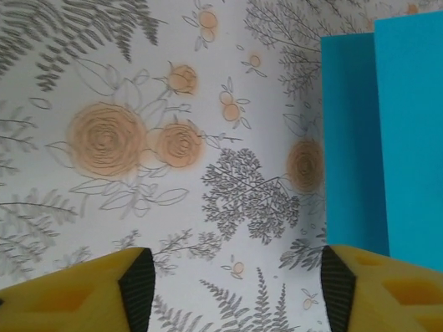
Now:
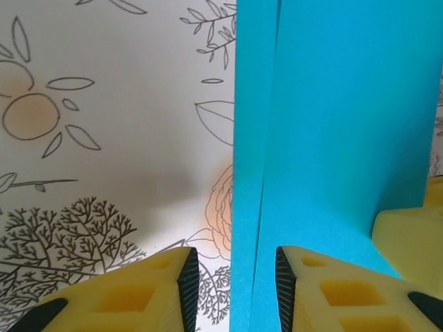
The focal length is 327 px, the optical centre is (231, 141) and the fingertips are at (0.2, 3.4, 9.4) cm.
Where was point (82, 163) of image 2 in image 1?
[245, 133]
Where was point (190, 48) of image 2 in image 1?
[281, 91]
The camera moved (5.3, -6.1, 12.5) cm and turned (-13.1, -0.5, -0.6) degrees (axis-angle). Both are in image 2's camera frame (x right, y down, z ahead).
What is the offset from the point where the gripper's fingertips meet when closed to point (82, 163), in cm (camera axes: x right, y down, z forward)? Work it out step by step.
Same point in image 1: (245, 133)
Lens distortion: small
Without the rotation = (245, 133) rotated by (13.1, 0.5, 0.6) degrees = (249, 57)
Disparity in x = 249 - 82 = 167 px
Pixels from centre = 249 - 231 = 18 px
Depth = (focal length · move right - pixels from centre · move ahead) / disparity = (327 · 5.3 - 18 · 12.5) / 167 = (1733.1 - 225) / 167 = 1508.1 / 167 = 9.0 cm
Right of the camera = (x - centre x) · depth / focal length = (82 - 231) · 9.0 / 327 = -4.1 cm
Down from the camera = (y - centre y) · depth / focal length = (163 - 141) · 9.0 / 327 = 0.6 cm
Offset = (right, down, depth) - fingertips = (-4.1, 0.6, 9.0) - (0.2, 3.4, 9.4) = (-4.3, -2.8, -0.4) cm
If I closed now, would that point be between the fingertips? no
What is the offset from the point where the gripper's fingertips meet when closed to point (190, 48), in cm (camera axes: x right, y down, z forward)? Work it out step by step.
Same point in image 1: (281, 91)
Lens distortion: small
Without the rotation = (281, 91) rotated by (13.1, 0.5, 0.6) degrees = (288, 11)
Disparity in x = 288 - 190 = 98 px
Pixels from centre = 288 - 231 = 57 px
Depth = (focal length · move right - pixels from centre · move ahead) / disparity = (327 · 5.3 - 57 · 12.5) / 98 = (1733.1 - 712.5) / 98 = 1020.6 / 98 = 10.4 cm
Right of the camera = (x - centre x) · depth / focal length = (190 - 231) · 10.4 / 327 = -1.3 cm
Down from the camera = (y - centre y) · depth / focal length = (48 - 141) · 10.4 / 327 = -3.0 cm
Offset = (right, down, depth) - fingertips = (-1.3, -3.0, 10.4) - (0.2, 3.4, 9.4) = (-1.5, -6.4, 1.0) cm
If I closed now, would that point be between the fingertips? no
